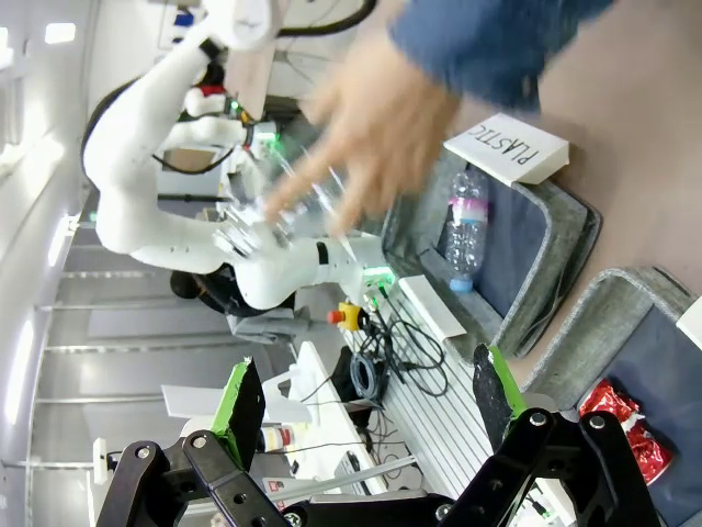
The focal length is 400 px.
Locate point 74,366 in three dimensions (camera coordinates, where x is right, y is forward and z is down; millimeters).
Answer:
(-2455, 2876, 847)

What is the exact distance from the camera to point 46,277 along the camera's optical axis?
327.9cm

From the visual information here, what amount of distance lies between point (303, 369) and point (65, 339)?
10.175ft

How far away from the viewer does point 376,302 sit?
3.381ft

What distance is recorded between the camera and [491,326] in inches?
20.69

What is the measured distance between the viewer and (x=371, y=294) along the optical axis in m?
1.022

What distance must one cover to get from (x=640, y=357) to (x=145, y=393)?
3548 millimetres

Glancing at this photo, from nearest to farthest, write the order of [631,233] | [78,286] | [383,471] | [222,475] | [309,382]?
1. [222,475]
2. [631,233]
3. [383,471]
4. [309,382]
5. [78,286]

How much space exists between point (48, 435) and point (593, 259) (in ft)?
11.516

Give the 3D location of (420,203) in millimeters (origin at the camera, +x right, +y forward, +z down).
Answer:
(111, 630, -107)

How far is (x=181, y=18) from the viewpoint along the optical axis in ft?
13.670

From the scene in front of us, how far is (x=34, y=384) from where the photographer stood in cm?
243.4

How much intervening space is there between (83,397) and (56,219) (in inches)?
83.87

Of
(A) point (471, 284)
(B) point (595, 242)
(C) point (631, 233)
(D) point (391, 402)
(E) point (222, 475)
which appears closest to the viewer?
(E) point (222, 475)

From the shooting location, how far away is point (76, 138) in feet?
13.286

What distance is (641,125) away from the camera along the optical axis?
332mm

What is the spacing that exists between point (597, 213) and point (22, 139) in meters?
3.885

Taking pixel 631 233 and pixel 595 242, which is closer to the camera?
pixel 631 233

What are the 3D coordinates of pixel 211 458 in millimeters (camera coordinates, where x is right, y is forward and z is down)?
(-35, 89, 47)

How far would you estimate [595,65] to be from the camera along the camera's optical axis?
371mm

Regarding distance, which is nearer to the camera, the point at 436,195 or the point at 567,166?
the point at 567,166

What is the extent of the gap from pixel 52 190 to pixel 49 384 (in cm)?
210.0

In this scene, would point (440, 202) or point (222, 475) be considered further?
point (440, 202)
